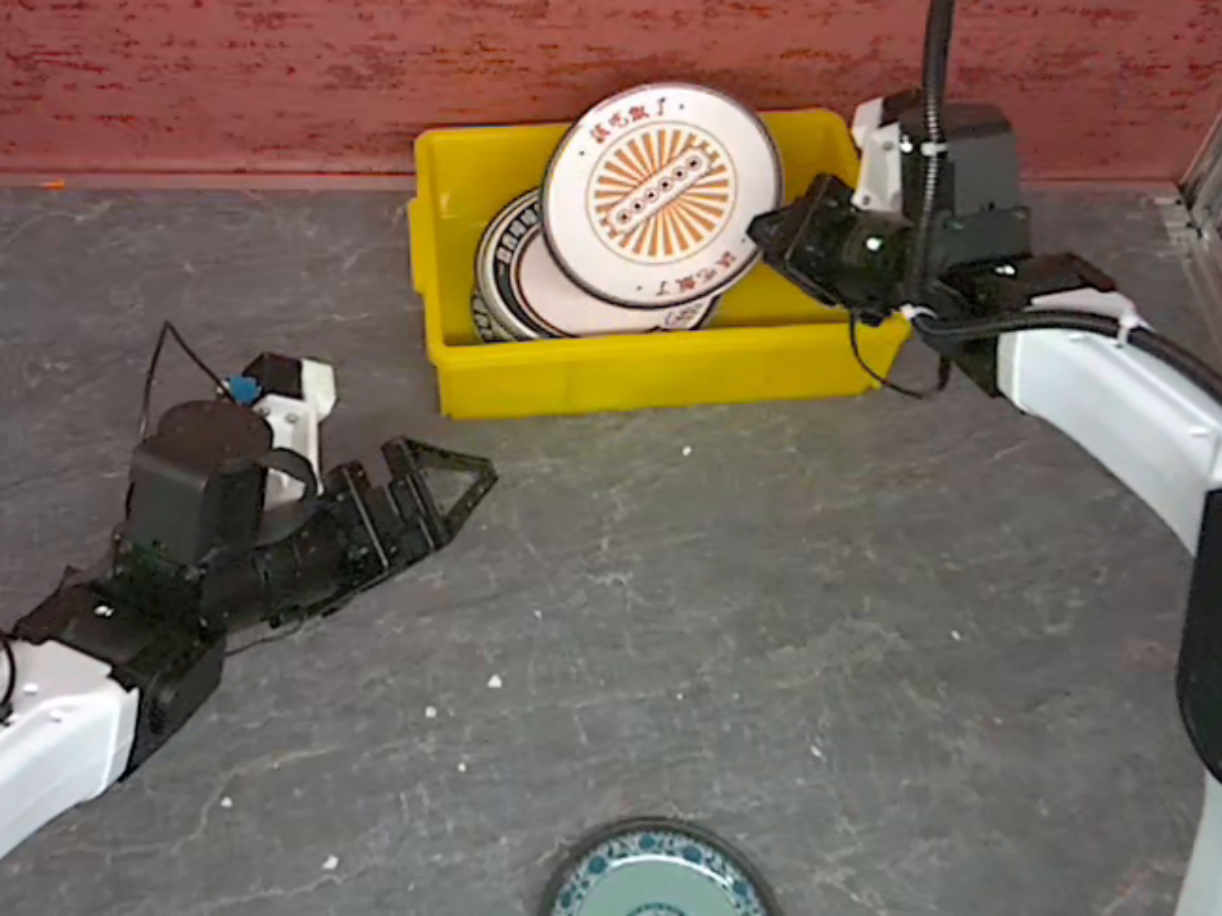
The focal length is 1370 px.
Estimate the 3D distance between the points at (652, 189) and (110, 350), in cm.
46.5
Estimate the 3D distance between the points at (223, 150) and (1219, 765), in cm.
95.4
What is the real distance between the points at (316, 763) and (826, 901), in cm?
33.5
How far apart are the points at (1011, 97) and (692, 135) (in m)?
0.367
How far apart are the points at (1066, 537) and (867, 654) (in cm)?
19.2
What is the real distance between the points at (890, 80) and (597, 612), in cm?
54.4
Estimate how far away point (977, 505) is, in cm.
104.2
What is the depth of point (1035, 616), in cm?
97.9
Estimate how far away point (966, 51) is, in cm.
116.8
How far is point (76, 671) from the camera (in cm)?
60.1
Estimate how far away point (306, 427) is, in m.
0.786
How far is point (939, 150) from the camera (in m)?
0.754
